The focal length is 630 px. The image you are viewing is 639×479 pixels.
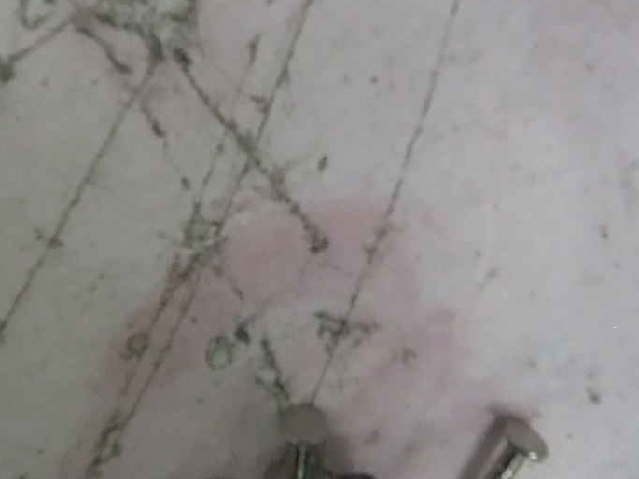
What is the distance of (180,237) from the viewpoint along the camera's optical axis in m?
0.086

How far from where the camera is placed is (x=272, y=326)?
0.092m

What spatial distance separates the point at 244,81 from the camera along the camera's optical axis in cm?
7.8

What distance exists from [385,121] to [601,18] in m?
0.030

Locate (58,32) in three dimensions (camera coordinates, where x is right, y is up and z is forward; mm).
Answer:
(-32, 24, 74)

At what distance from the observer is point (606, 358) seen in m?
0.099

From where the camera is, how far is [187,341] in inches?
3.63

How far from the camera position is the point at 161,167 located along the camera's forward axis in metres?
0.082

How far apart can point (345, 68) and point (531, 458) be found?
0.062 meters

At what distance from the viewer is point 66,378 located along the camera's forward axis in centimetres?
9.3

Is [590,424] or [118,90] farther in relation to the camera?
[590,424]

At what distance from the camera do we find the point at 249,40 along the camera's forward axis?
76 millimetres

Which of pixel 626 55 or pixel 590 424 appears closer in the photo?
pixel 626 55

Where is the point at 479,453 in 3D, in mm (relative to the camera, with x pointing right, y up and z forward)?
(25, -31, 104)

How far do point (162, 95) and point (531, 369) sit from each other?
0.066 metres

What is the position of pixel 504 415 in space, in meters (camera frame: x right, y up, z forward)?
(0.028, -0.025, 0.101)

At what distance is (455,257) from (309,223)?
2.1 centimetres

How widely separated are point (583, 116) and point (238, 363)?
0.058 m

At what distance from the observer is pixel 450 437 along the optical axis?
0.102 meters

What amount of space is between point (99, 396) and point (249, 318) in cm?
2.5

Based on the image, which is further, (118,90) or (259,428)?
(259,428)
